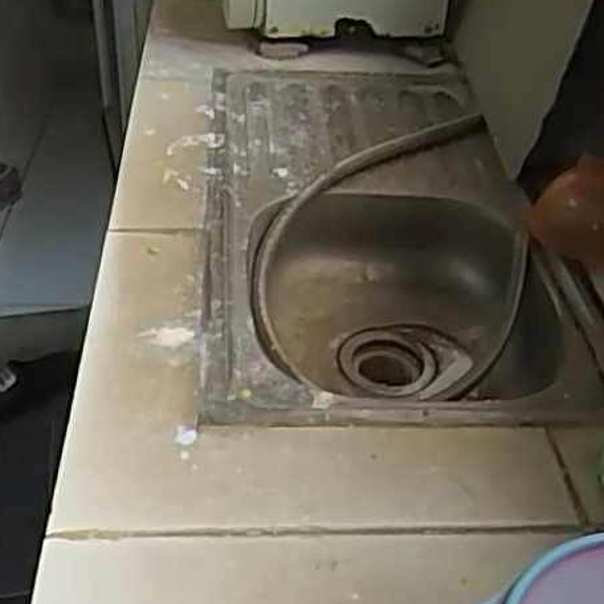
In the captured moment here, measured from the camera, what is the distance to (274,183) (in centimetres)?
103.6

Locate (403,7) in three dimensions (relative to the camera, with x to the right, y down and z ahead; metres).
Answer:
(0.155, -0.448, 1.320)

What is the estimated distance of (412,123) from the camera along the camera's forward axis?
3.893 feet

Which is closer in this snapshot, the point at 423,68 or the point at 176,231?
the point at 176,231

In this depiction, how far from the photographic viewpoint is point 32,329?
1.956 m

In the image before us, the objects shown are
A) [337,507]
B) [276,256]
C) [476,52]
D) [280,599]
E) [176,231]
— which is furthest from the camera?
[476,52]

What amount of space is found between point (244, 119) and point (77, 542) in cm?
71.8

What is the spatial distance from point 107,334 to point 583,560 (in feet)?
1.625

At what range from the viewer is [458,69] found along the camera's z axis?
132.3cm

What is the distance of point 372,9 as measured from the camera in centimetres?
132.0

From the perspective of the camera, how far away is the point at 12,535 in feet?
5.938

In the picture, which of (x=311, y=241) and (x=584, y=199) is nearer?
(x=584, y=199)

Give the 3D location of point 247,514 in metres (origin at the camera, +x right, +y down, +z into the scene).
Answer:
(-0.041, 0.157, 0.620)

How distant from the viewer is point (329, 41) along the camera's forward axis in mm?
1349

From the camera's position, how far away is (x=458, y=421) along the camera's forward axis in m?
0.721

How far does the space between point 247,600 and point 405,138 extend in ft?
2.345

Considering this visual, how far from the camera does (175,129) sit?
3.674 ft

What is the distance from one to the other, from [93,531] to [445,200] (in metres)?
0.615

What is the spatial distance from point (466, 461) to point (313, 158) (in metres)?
0.540

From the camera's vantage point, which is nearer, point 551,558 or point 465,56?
point 551,558

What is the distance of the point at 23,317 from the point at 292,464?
1.436 meters

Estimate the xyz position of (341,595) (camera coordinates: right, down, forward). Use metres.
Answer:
(0.027, 0.202, 0.574)

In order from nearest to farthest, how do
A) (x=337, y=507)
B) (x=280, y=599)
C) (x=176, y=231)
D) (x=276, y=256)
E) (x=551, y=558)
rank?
(x=551, y=558) → (x=280, y=599) → (x=337, y=507) → (x=176, y=231) → (x=276, y=256)
